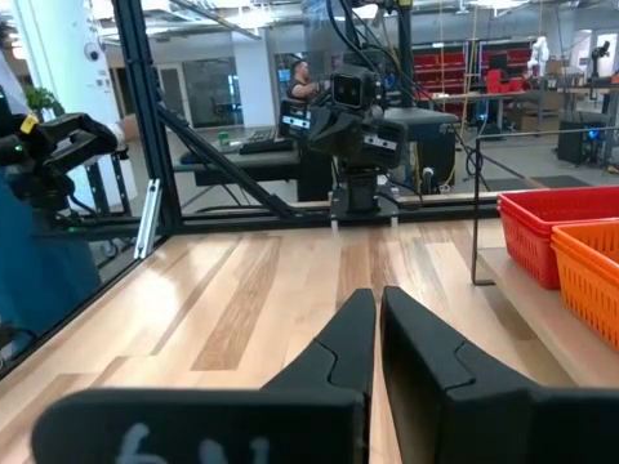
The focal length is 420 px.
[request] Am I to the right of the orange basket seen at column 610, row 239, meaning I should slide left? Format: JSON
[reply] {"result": false}
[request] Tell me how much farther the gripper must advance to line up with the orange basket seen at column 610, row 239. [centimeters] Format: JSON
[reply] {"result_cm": 24.6}
